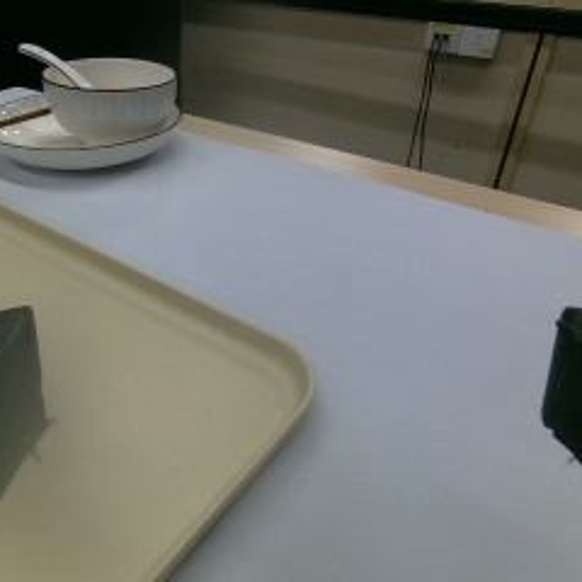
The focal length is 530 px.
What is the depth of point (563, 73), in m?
1.376
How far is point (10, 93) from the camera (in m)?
0.670
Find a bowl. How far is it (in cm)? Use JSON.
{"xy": [122, 110], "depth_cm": 44.3}
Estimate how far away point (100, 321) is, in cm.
28.8
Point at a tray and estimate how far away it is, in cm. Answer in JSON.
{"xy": [178, 389], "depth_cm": 24.8}
